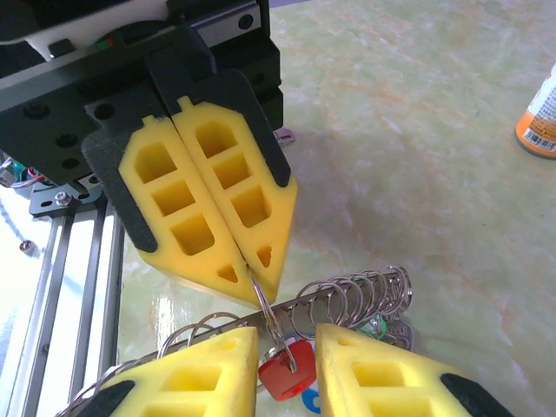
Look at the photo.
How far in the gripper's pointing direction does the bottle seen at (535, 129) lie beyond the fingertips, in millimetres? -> Approximately 222 millimetres.
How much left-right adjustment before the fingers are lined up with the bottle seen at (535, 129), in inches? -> Best guess: 8.6 inches right.
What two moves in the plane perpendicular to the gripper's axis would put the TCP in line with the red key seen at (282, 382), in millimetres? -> It's 1 millimetre left and 28 millimetres down.
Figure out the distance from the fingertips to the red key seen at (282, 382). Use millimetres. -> It measures 29 millimetres.
